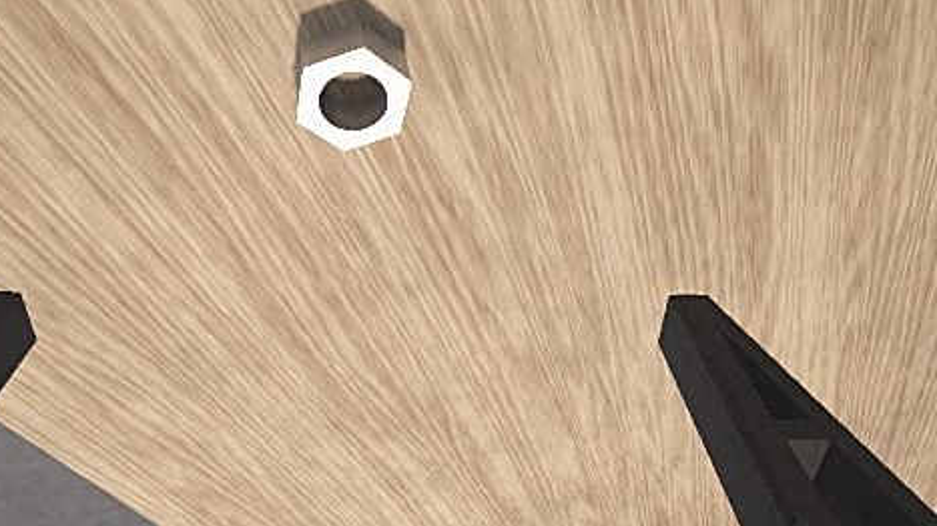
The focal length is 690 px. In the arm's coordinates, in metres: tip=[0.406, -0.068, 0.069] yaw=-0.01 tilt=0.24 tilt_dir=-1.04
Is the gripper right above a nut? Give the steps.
Nut: at (362, 113)
Where the gripper would land: (333, 72)
Gap right in the picture: about 0.006 m
Gap up in the picture: about -0.017 m
Picture right, in the arm's axes = (cos(yaw), sin(yaw)) = (cos(-0.01), sin(-0.01)) = (1.000, -0.010)
Picture up, in the arm's axes = (-sin(yaw), cos(yaw)) = (0.010, 1.000)
Move = gap right * picture right + gap up * picture up = 0.006 * (1.000, -0.010) + (-0.017) * (0.010, 1.000) = (0.006, -0.017) m
Target = tip + move = (0.406, -0.068) + (0.006, -0.017) = (0.412, -0.085) m
Length of the move = sqrt(0.006^2 + (-0.017)^2) = 0.018 m
Lined up (within 0.02 m)? 0.018 < 0.02, so yes
